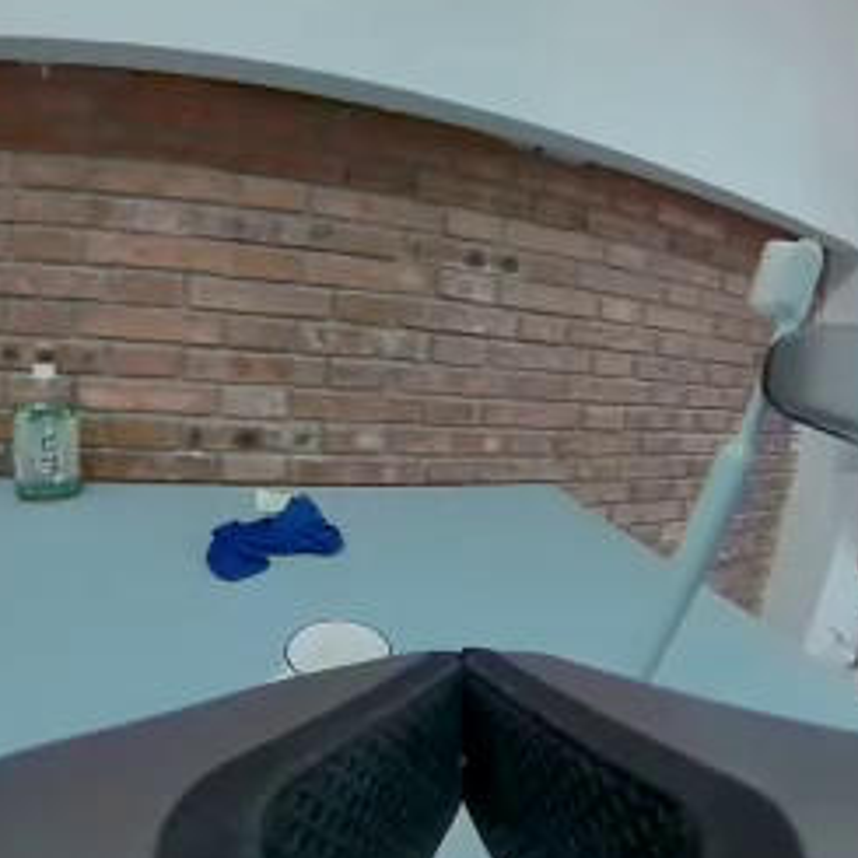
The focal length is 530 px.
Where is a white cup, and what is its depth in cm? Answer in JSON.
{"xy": [337, 646], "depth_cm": 38.3}
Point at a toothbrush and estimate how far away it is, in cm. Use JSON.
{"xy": [719, 474], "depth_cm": 14.5}
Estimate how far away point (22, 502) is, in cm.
67.8
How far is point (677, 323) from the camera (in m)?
1.21
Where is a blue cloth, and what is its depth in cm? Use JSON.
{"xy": [271, 541], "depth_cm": 66.9}
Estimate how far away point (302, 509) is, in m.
0.72
